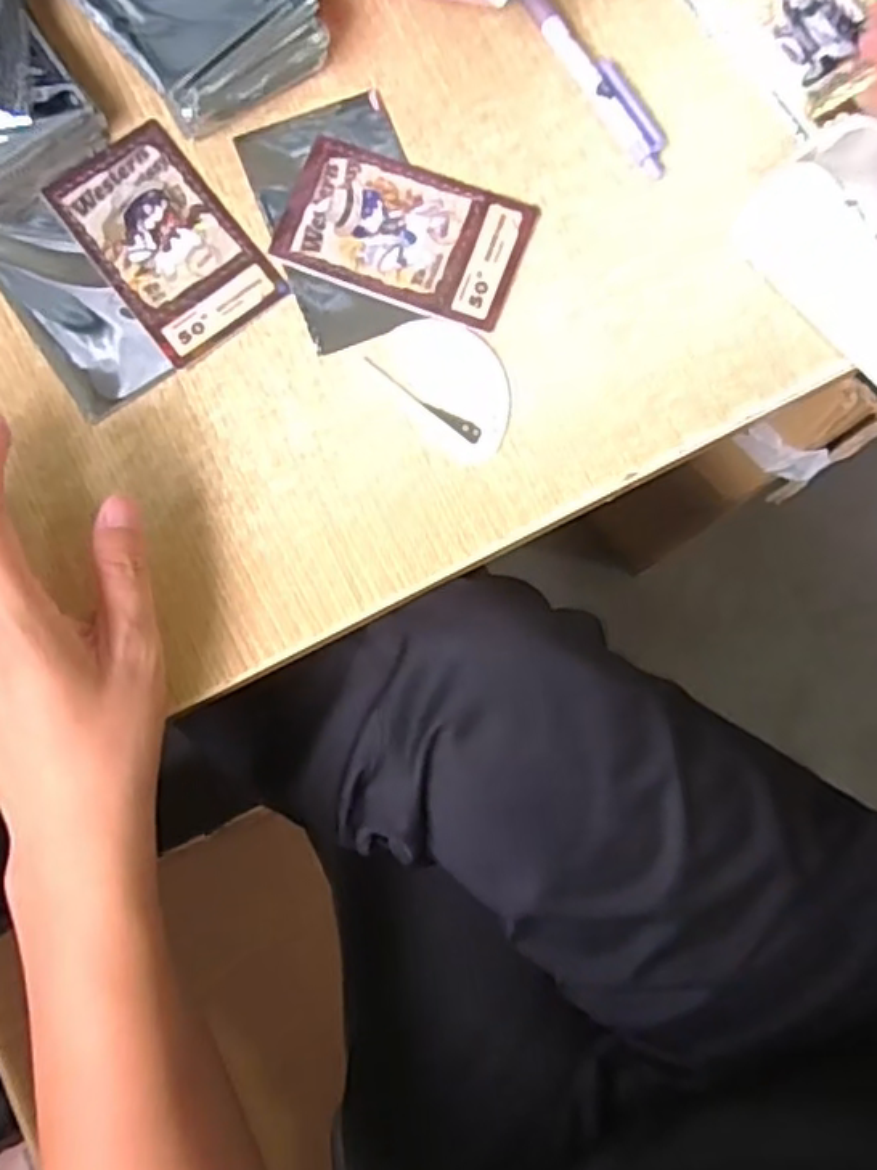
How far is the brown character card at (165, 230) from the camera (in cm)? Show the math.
Edge pixels: (94, 156), (234, 332)
Actual size across the view: about 10.6 cm
Size in pixels = sqrt((234 - 94)^2 + (332 - 156)^2) = 225 px
Focal length: about 900 px
Distance = focal length * actual size / size in pixels = 900 * 10.6 / 225 = 42.4 cm
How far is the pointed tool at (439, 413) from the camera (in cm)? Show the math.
Edge pixels: (367, 357), (480, 439)
Actual size across the view: about 6.4 cm
Size in pixels = sqrt((480 - 367)^2 + (439 - 357)^2) = 140 px
Distance = focal length * actual size / size in pixels = 900 * 6.4 / 140 = 41.1 cm
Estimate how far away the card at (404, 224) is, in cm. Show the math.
Edge pixels: (289, 196), (517, 271)
Actual size across the view: about 11.2 cm
Size in pixels = sqrt((517 - 289)^2 + (271 - 196)^2) = 240 px
Distance = focal length * actual size / size in pixels = 900 * 11.2 / 240 = 42.0 cm
